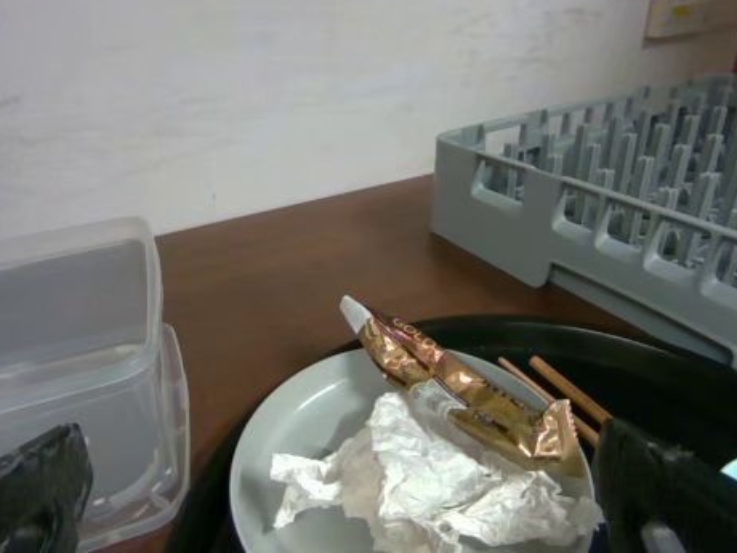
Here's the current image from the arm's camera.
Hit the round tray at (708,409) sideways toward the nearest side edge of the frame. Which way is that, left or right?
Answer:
right
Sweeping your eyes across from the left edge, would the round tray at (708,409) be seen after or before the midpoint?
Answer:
after
